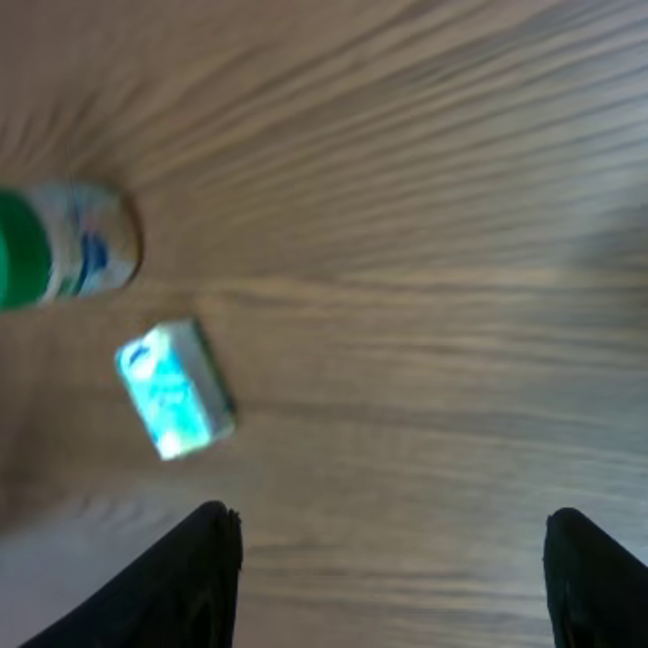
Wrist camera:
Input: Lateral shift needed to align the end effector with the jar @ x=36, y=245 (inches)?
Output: 7.6 in left, roughly.
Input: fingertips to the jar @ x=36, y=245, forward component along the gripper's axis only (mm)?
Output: That'd be 218 mm.
